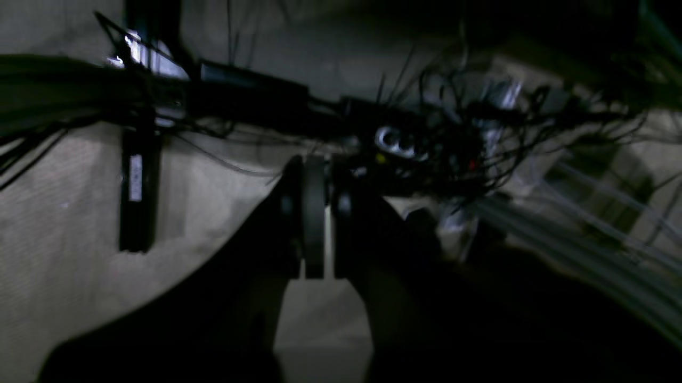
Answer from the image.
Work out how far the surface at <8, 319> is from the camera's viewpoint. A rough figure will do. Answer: 24 cm.
